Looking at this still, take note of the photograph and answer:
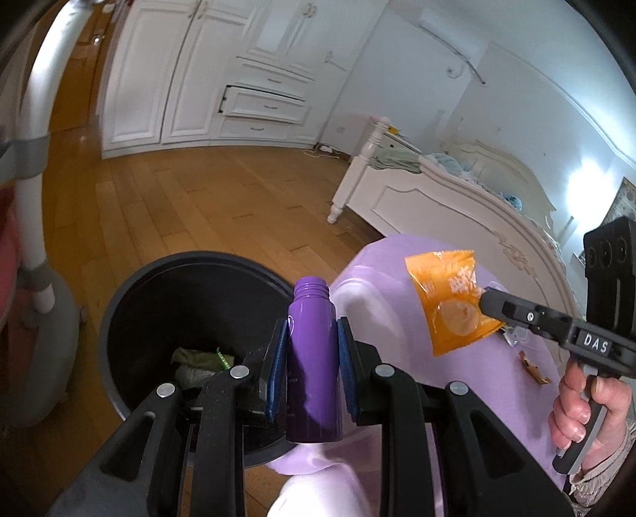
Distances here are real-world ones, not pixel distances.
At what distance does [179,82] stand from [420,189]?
165.8 cm

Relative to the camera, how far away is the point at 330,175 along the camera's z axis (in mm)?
2147

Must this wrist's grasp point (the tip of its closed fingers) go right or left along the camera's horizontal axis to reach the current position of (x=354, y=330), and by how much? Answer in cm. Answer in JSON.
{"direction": "right", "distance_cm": 3.4}

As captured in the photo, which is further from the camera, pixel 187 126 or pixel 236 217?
pixel 187 126

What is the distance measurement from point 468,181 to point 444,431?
1297 mm

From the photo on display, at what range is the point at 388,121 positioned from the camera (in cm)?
109.0

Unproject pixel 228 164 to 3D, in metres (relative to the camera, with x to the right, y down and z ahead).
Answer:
(-0.603, -0.712, 1.565)

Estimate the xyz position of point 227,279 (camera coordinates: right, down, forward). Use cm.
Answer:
(-13.1, 2.1, 35.6)

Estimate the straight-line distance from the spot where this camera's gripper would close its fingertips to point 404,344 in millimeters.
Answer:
115

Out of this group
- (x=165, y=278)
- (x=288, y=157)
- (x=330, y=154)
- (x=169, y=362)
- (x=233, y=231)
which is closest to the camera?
(x=165, y=278)

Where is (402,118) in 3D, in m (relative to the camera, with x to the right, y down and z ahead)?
(1.099, -1.804, 2.475)

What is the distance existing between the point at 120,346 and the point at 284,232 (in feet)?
3.498

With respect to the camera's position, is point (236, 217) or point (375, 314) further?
point (236, 217)

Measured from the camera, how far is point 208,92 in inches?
52.19

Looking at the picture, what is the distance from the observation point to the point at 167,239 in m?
0.893

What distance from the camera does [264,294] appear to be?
1.187 ft

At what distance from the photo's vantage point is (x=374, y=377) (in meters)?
0.076

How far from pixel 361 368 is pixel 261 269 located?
0.287 meters

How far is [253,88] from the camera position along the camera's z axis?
1.553 metres

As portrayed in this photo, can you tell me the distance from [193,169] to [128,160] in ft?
1.657

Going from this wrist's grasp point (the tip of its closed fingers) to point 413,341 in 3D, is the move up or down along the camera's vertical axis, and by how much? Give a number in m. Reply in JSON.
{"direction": "down", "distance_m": 0.037}

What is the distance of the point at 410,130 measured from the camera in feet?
8.466

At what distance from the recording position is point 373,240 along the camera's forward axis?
5.093 feet

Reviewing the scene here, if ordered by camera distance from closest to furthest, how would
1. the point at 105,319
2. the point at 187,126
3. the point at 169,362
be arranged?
the point at 105,319 → the point at 169,362 → the point at 187,126

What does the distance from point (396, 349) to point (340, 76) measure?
2780 millimetres

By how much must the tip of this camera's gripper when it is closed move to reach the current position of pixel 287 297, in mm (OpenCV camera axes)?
(-37, 11, 215)

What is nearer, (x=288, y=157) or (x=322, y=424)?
(x=322, y=424)
